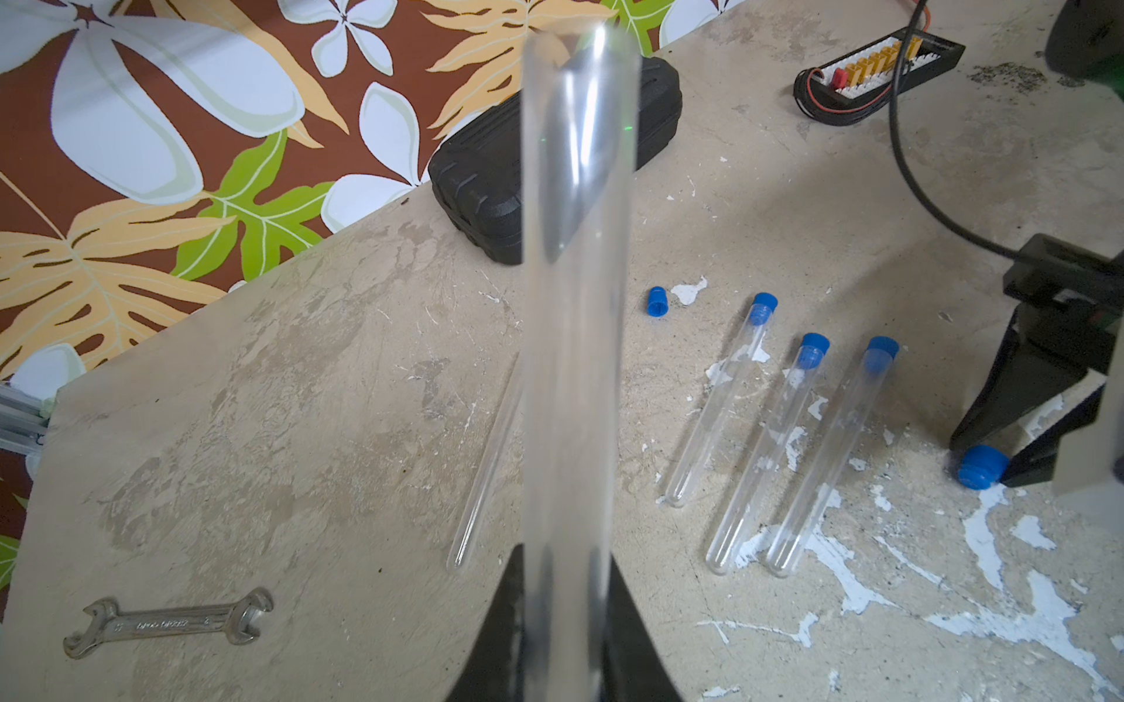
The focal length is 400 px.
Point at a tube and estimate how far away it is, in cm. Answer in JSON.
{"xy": [860, 391], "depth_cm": 25.6}
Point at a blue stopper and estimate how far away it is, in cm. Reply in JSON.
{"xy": [985, 461], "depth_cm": 21.2}
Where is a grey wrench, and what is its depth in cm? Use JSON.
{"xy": [115, 625], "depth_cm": 26.9}
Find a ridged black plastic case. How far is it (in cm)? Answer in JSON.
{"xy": [474, 164], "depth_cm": 35.6}
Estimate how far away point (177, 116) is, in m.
0.349
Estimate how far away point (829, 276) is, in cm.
30.5
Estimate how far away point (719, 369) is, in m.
0.283
